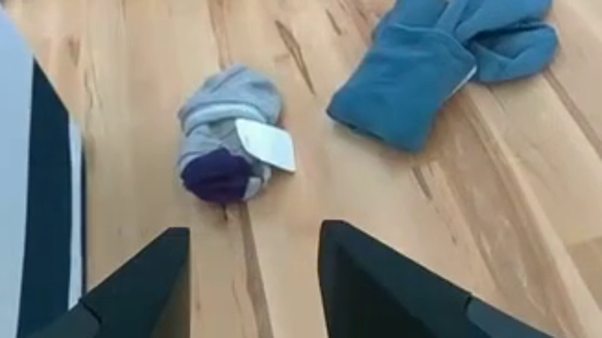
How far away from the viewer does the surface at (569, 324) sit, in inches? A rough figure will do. 14 inches.
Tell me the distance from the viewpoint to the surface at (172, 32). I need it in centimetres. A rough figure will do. 57 centimetres.
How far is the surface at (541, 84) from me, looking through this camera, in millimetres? 442 millimetres.
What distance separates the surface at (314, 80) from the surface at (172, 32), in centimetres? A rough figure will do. 17 centimetres.
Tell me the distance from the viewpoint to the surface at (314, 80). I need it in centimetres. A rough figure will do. 49 centimetres.
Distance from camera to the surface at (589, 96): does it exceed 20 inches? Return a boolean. False
